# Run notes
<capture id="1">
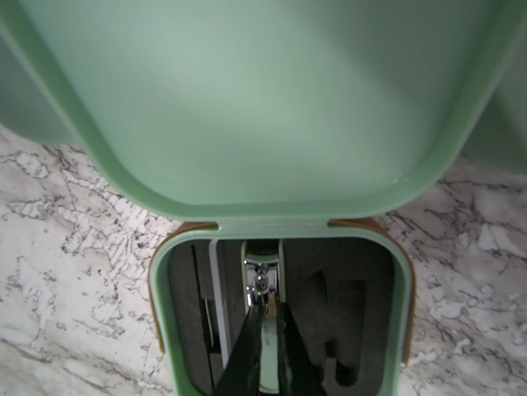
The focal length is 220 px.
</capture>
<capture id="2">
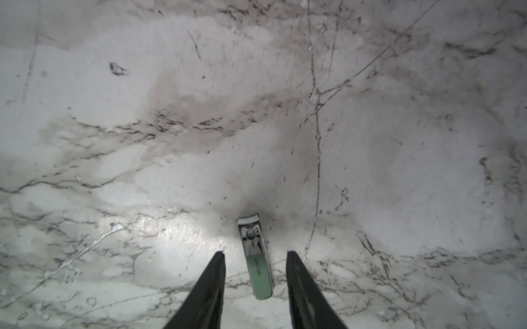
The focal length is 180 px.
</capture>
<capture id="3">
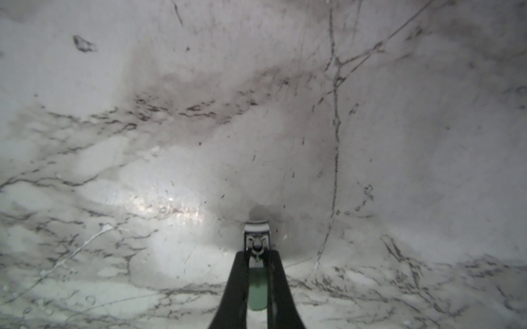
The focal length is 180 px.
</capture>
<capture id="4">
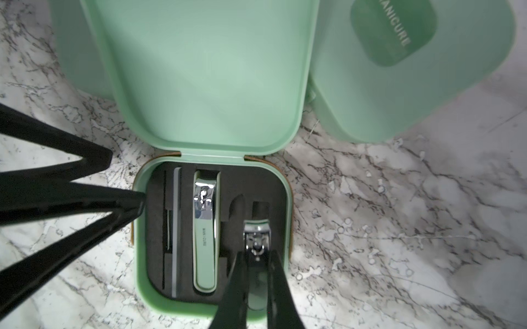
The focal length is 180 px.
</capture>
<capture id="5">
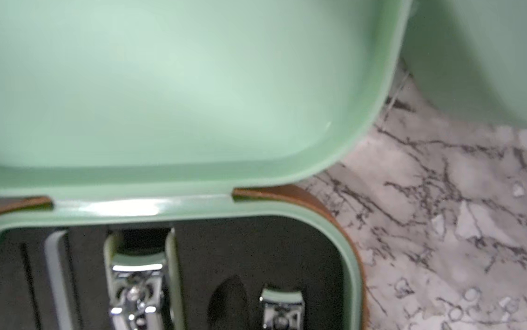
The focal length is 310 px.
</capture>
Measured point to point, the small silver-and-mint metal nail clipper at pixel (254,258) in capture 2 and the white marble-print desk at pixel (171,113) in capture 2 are 87 mm apart.
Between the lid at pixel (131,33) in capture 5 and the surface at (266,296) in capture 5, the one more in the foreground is the lid at pixel (131,33) in capture 5.
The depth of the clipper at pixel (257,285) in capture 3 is 89 mm.
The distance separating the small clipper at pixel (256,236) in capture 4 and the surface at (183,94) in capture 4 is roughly 77 mm.
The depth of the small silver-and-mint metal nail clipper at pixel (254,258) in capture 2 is 105 mm.
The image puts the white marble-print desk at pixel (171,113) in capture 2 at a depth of 97 mm.
